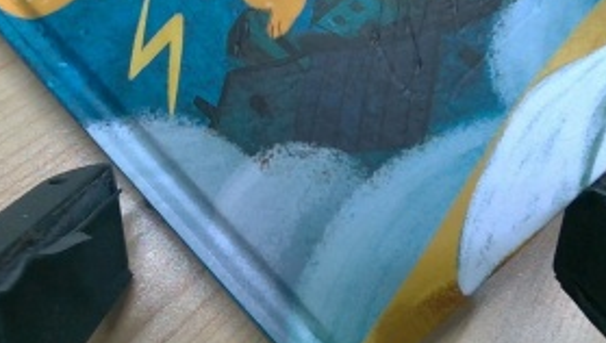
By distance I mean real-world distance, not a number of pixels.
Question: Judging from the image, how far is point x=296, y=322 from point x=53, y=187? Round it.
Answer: 2 inches

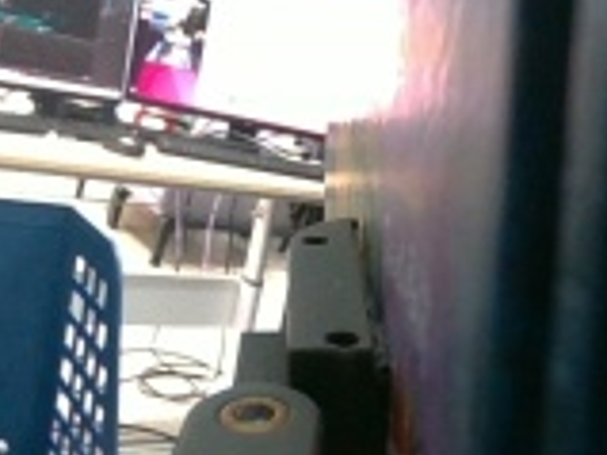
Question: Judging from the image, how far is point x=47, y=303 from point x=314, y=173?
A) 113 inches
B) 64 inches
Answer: B

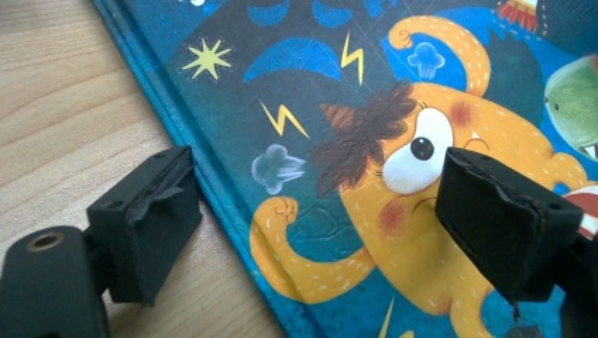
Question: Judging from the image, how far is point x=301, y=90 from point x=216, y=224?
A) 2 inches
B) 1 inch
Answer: A

